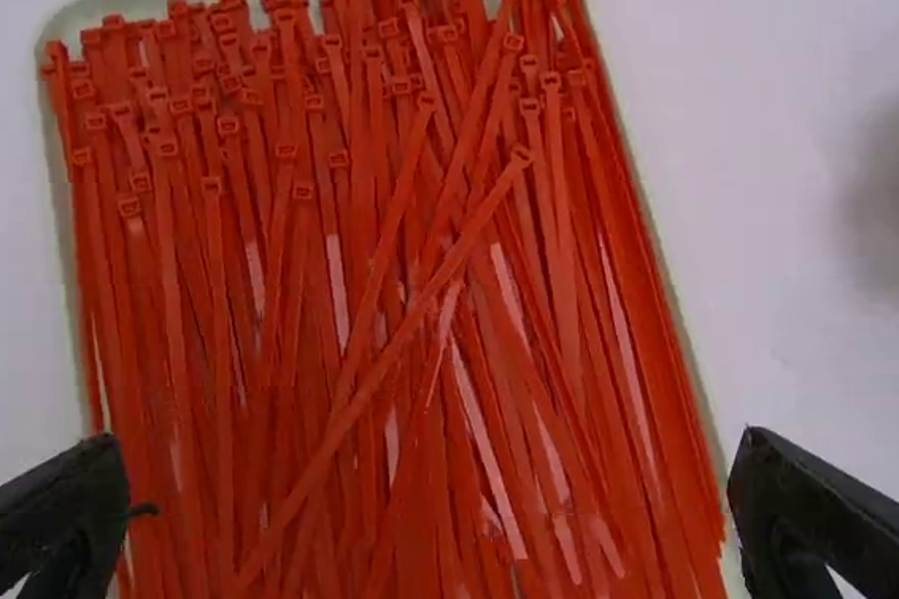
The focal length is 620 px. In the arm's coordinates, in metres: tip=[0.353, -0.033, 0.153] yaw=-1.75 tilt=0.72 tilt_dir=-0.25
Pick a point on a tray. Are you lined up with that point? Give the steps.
Tray: pixel (57, 19)
Spot straight below the gripper: (406, 426)
Error right in the picture ≈ -0.165 m
Error up in the picture ≈ 0.183 m
Picture right, in the arm's axes = (cos(yaw), sin(yaw)) = (cos(-1.75), sin(-1.75)) = (-0.178, -0.984)
Picture up, in the arm's axes = (-sin(yaw), cos(yaw)) = (0.984, -0.178)
Move = error right * picture right + error up * picture up = -0.165 * (-0.178, -0.984) + 0.183 * (0.984, -0.178) = (0.209, 0.130) m
Goal = tip + move = (0.353, -0.033) + (0.209, 0.130) = (0.562, 0.097) m
Length of the move = sqrt(0.209^2 + 0.130^2) = 0.246 m
Lined up (within 0.02 m)? 0.246 >= 0.02, so no
